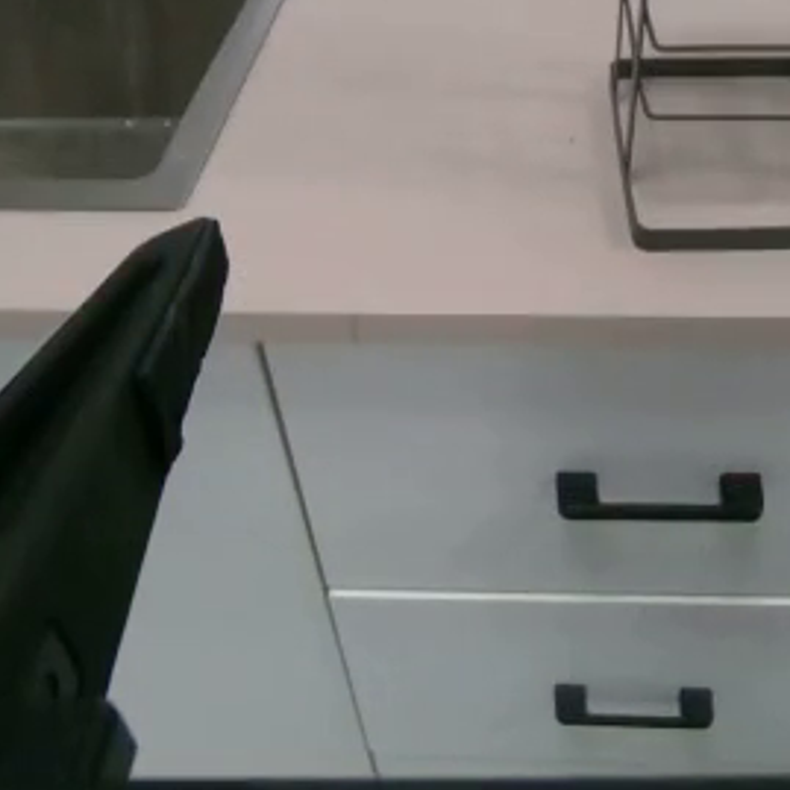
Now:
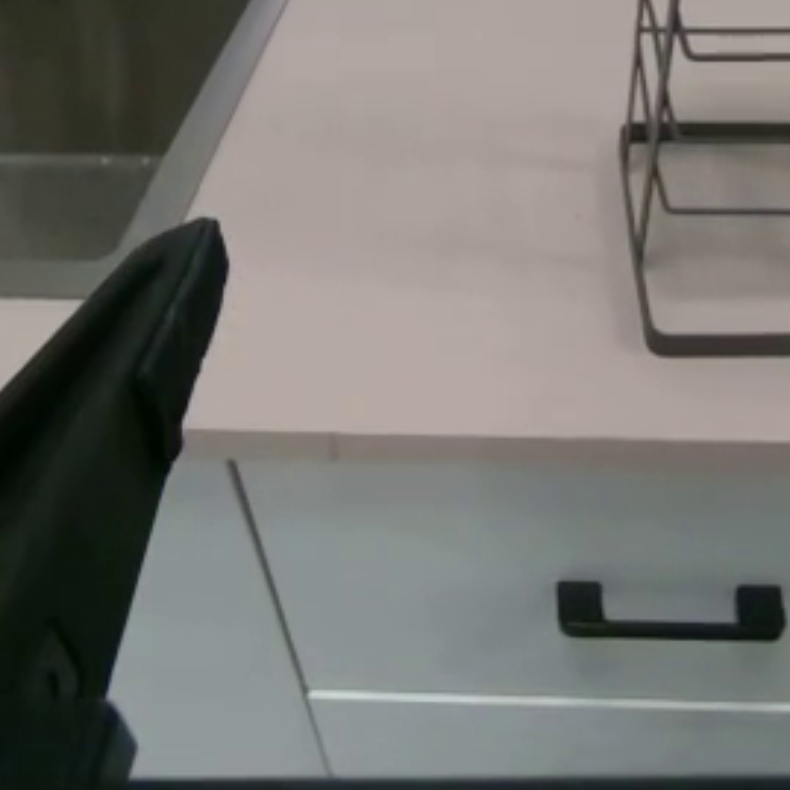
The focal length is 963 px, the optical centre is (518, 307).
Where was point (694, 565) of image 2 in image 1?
[681, 452]
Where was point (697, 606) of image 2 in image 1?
[684, 490]
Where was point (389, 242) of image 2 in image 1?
[400, 161]
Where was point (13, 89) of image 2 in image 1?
[41, 56]
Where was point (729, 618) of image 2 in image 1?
[713, 501]
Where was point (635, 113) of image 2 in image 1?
[622, 49]
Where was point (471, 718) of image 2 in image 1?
[479, 616]
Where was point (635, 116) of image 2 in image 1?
[622, 52]
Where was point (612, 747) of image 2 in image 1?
[610, 646]
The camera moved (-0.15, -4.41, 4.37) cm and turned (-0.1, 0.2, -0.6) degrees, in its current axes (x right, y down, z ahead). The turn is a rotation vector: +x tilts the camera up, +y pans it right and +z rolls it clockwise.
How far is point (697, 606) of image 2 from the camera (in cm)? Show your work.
Match in image 1: (684, 490)
Lens distortion: small
Without the rotation = (684, 490) rotated by (0.1, -0.2, 0.6) degrees = (679, 490)
Shift in y = 490 - 606 = -116 px
Pixels from centre = 490 - 307 = 183 px
Depth = (focal length * move down - pixels from centre * move ahead) / shift = (963 * (-4.41) - 183 * 4.37) / (-116) = (-4246.83 - 799.71) / (-116) = -5046.54 / (-116) = 43.5 cm
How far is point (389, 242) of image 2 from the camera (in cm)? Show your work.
Match in image 1: (400, 161)
Lens distortion: small
Without the rotation = (400, 161) rotated by (0.1, -0.2, 0.6) degrees = (398, 158)
Shift in y = 158 - 242 = -84 px
Pixels from centre = 158 - 307 = -149 px
Depth = (focal length * move down - pixels from centre * move ahead) / shift = (963 * (-4.41) - (-149) * 4.37) / (-84) = (-4246.83 - (-651.13)) / (-84) = -3595.7 / (-84) = 42.8 cm
